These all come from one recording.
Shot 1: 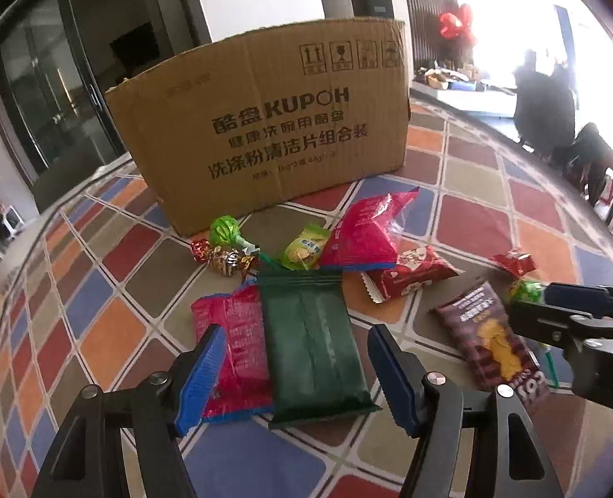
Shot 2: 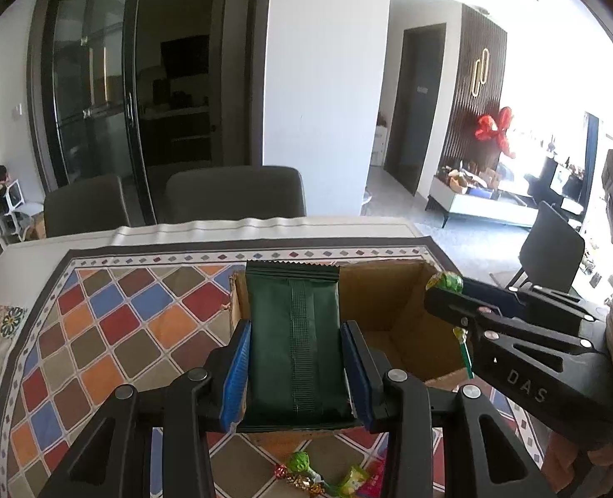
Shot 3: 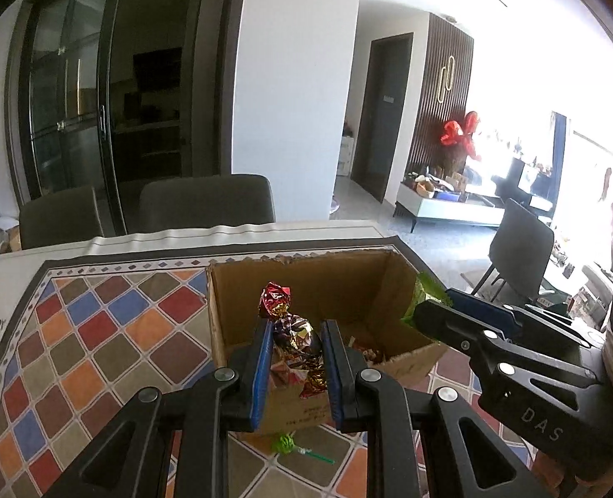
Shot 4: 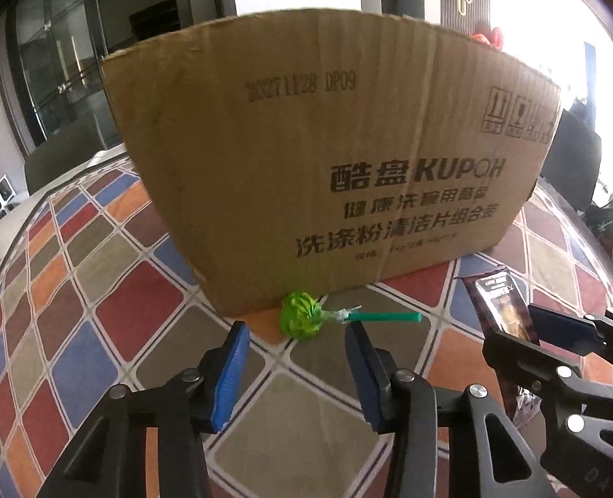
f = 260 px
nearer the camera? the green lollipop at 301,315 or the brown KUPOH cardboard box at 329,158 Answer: the brown KUPOH cardboard box
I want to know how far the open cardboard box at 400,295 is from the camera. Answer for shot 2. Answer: 12.5 inches
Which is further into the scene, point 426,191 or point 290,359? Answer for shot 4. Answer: point 290,359
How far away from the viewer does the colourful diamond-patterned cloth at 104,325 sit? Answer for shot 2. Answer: 12.7 inches
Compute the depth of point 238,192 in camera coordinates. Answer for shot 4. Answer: 3.3 inches
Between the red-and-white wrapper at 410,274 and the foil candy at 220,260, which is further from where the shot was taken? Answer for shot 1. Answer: the foil candy
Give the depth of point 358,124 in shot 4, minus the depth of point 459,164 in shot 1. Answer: -6.4 inches
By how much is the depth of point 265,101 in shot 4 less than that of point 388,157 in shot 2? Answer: 127.5 inches
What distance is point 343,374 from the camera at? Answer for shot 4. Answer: 4.9 inches
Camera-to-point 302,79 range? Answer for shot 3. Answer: 42.8 inches
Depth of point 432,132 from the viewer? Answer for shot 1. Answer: 11.7 inches
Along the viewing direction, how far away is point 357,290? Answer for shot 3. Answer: 13.3 inches
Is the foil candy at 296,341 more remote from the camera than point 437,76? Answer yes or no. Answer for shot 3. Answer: no
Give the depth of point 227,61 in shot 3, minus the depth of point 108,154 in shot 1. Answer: -9.4 inches
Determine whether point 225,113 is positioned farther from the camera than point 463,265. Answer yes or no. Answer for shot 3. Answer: no
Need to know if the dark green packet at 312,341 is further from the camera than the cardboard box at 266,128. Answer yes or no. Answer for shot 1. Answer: no
